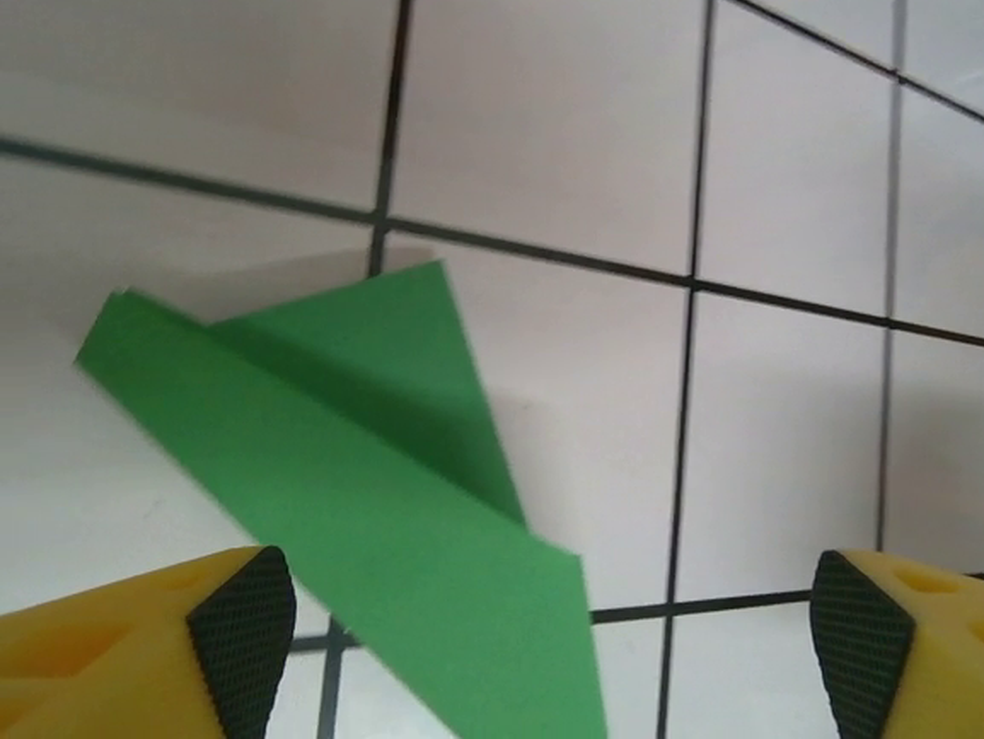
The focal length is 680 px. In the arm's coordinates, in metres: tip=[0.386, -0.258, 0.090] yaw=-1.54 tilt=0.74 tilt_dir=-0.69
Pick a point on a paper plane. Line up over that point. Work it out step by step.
Paper plane: at (343, 483)
Going straight down, the gripper lands at: (381, 495)
Error right in the image ≈ -0.009 m
Error up in the image ≈ 0.003 m
Image right, in the arm's axes = (cos(yaw), sin(yaw)) = (cos(-1.54), sin(-1.54)) = (0.031, -1.000)
Image up, in the arm's axes = (-sin(yaw), cos(yaw)) = (1.000, 0.031)
Move = error right × image right + error up × image up = -0.009 × (0.031, -1.000) + 0.003 × (1.000, 0.031) = (0.003, 0.009) m
New position = tip + move = (0.386, -0.258) + (0.003, 0.009) = (0.389, -0.249) m
Length of the move = √(0.003² + 0.009²) = 0.009 m
Lined up before the move (within 0.02 m)? 0.009 < 0.02, so yes
